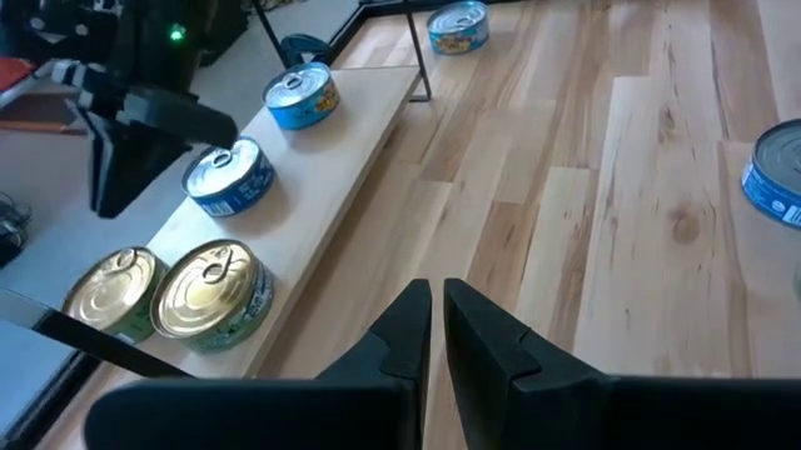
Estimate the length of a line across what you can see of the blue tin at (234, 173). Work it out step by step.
Real span ≈ 7.9 cm
Endpoints: (194, 200), (264, 154)
Span in pixels = √((264 - 194)² + (200 - 154)²) = 84 px
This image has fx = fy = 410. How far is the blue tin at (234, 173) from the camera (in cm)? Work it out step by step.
Depth = focal length × real span / span in pixels = 410 × 7.9 / 84 = 38.6 cm
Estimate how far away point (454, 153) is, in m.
0.43
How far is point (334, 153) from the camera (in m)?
0.42
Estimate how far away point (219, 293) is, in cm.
29.7
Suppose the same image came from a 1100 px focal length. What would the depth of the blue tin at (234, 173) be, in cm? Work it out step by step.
Depth = focal length × real span / span in pixels = 1100 × 7.9 / 84 = 103.5 cm
